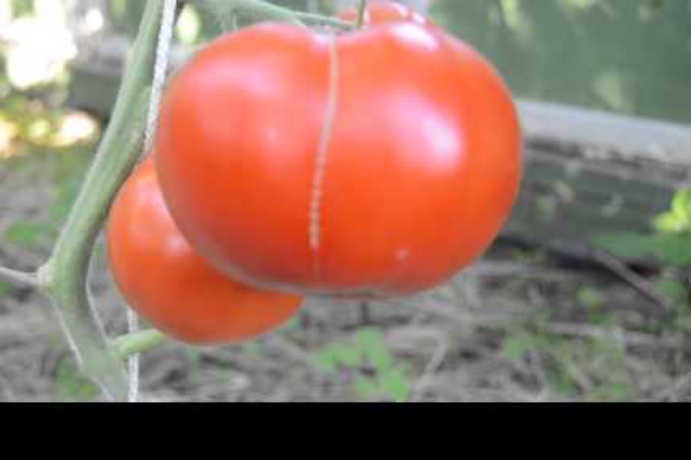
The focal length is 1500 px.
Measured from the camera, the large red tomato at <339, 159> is 0.350 m away.
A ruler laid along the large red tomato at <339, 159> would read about 0.086 m.
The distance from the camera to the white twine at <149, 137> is 0.426 m.
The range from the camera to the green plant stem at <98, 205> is 0.442 m.
